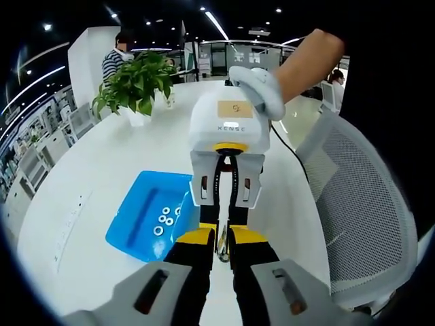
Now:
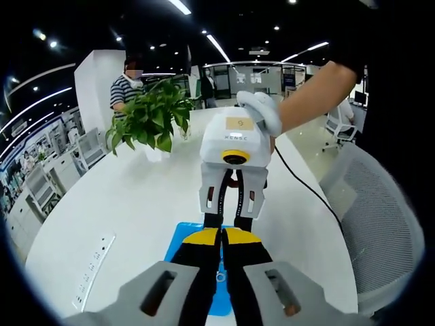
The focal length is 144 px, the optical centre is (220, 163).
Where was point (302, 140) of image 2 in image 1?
[294, 121]
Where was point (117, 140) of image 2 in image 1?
[101, 106]
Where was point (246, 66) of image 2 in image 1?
[245, 45]
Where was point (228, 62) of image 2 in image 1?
[226, 40]
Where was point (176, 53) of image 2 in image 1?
[173, 28]
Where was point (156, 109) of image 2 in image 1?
[138, 74]
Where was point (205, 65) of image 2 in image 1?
[202, 42]
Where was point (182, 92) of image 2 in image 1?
[166, 60]
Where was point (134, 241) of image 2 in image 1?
[106, 195]
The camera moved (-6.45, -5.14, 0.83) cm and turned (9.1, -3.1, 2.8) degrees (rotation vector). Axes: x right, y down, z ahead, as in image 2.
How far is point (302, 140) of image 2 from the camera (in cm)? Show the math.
Match in image 1: (294, 121)
Lens distortion: too large to triangulate
Estimated depth ~ 257.8 cm
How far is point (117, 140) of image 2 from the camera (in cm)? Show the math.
Match in image 1: (101, 106)
Lens distortion: too large to triangulate
Estimated depth ~ 41.6 cm
